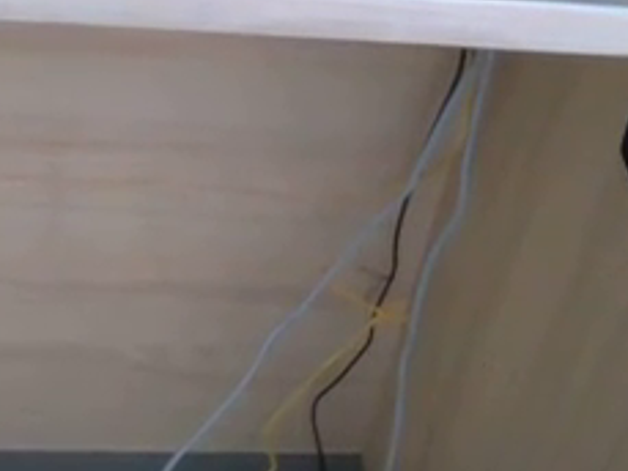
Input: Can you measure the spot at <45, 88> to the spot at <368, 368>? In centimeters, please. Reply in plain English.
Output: Straight-line distance, the spot at <45, 88> to the spot at <368, 368>: 53.7 cm.
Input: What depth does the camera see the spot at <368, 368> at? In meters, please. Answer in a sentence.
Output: The spot at <368, 368> is at a depth of 1.118 m.
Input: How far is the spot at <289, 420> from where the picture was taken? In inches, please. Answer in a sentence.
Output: In camera coordinates, the spot at <289, 420> has a depth of 46.7 in.
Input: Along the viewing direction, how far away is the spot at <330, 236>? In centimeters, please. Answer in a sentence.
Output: The spot at <330, 236> has a depth from the camera of 97.9 cm.
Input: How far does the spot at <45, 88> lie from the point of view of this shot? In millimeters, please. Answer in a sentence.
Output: The z-distance from the camera to the spot at <45, 88> is 796 mm.
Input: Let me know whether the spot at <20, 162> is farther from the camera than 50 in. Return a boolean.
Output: false
